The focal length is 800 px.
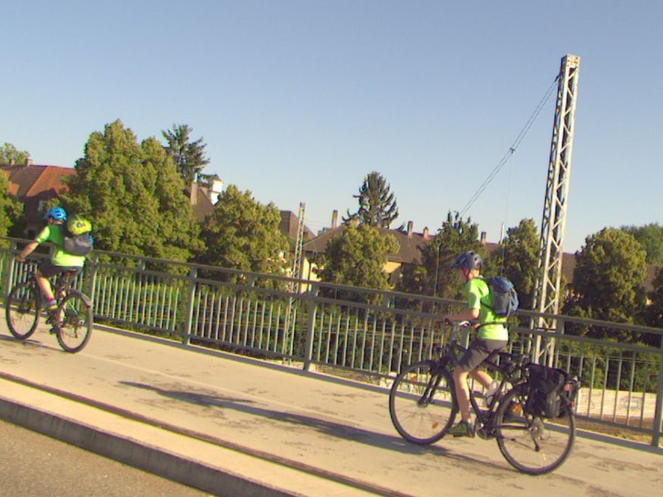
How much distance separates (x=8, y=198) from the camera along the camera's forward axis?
75.9 metres

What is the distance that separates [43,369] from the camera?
8700 millimetres

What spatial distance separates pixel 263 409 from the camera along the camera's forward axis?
7.83 metres

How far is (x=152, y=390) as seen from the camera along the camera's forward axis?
825 centimetres

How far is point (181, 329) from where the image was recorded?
41.6ft

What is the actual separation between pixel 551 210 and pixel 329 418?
13.5 metres

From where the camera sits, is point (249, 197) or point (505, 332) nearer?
point (505, 332)

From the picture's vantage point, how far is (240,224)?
8077 centimetres

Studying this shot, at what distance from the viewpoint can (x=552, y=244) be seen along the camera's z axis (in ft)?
65.1

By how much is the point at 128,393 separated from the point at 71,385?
1.81ft

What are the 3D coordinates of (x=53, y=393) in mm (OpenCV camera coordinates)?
(-2477, 1262, 7537)

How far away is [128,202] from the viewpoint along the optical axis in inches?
2841

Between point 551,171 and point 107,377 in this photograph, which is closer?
point 107,377

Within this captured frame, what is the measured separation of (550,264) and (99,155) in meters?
59.9

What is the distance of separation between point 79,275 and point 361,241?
68.3 meters

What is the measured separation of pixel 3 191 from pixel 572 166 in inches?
2586

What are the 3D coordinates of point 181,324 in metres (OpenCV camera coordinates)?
(-2.25, 1.13, 12.64)

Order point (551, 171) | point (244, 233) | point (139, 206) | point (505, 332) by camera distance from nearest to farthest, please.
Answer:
point (505, 332) < point (551, 171) < point (139, 206) < point (244, 233)

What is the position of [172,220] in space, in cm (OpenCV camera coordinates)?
(-1414, -242, 7489)

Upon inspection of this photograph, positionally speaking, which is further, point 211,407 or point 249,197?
point 249,197

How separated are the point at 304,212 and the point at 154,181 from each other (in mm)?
17795

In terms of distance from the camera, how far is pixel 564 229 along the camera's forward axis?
64.9ft

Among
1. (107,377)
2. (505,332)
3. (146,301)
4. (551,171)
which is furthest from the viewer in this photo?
(551,171)
